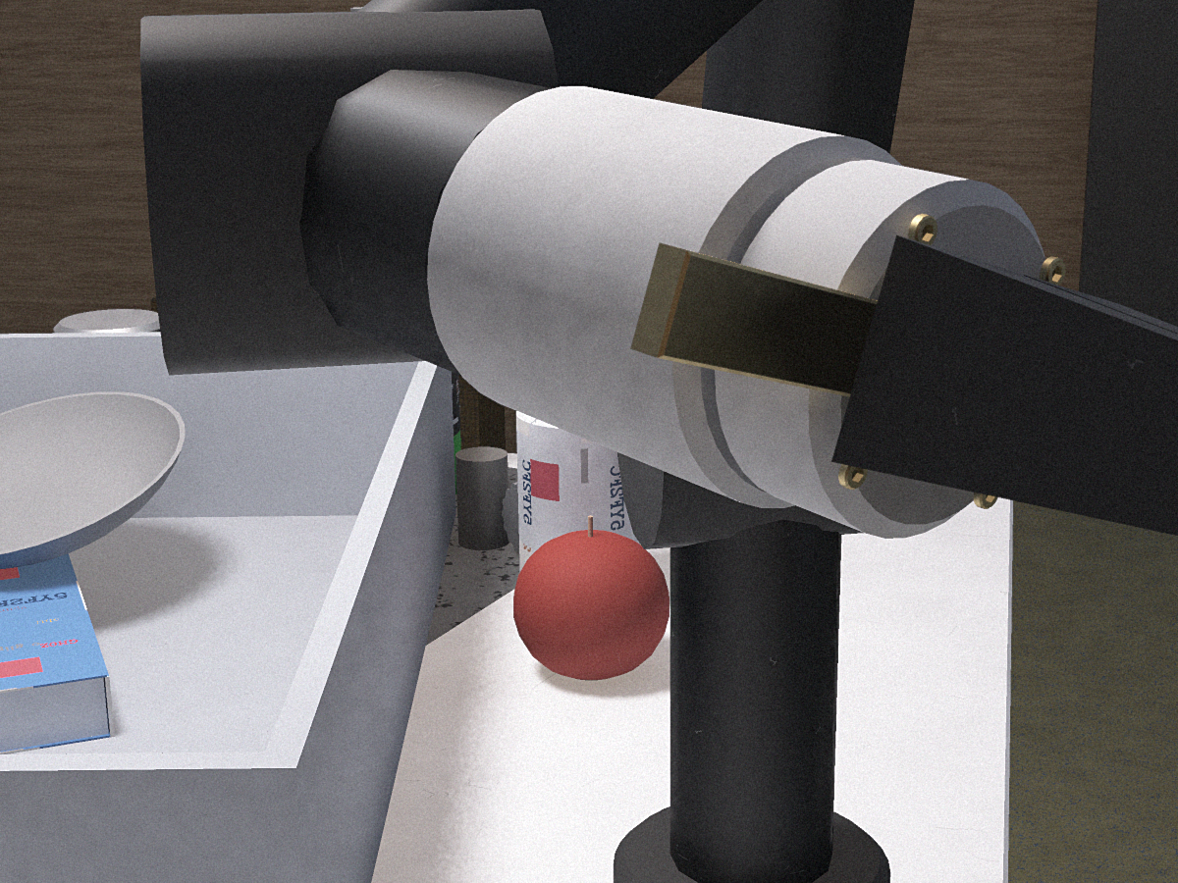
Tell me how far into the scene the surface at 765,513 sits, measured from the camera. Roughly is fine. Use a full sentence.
The surface at 765,513 appears at a camera distance of 58 centimetres.
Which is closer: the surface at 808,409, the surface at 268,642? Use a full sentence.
Depth-wise, of the surface at 808,409 and the surface at 268,642, the nearer is the surface at 808,409.
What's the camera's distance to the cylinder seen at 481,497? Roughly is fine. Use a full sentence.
The depth of the cylinder seen at 481,497 is 106 centimetres.
